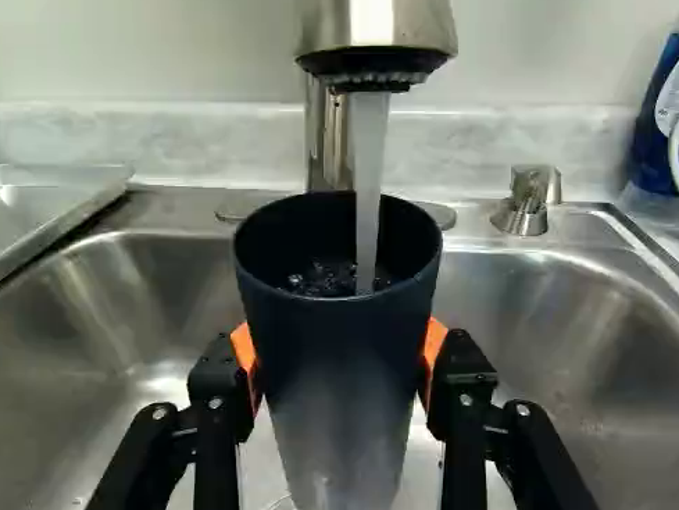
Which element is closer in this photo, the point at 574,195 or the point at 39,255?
the point at 39,255

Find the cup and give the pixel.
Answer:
(339,330)

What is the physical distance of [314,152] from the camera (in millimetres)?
307

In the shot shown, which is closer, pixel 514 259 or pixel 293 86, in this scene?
pixel 514 259

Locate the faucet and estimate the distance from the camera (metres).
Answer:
[374, 2], 0.090 metres

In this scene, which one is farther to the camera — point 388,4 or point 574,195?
point 574,195

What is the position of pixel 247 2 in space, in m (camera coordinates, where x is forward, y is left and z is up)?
(0.351, 0.097, 0.266)

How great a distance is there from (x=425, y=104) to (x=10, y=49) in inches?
20.23

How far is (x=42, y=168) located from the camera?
1.440 feet

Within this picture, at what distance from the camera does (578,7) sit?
32.2 cm

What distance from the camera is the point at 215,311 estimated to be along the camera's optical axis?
0.375 m

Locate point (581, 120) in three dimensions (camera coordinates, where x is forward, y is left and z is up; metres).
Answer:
(0.360, -0.261, 0.145)

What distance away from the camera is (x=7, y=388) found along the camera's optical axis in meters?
0.267

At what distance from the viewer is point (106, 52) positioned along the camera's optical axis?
1.283ft

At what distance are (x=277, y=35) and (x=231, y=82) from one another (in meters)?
0.077

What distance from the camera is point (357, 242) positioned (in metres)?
0.128

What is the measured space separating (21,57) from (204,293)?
38.2cm

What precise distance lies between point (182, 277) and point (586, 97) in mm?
483

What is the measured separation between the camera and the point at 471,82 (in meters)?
0.370

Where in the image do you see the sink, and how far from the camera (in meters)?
[547,343], 0.325 meters
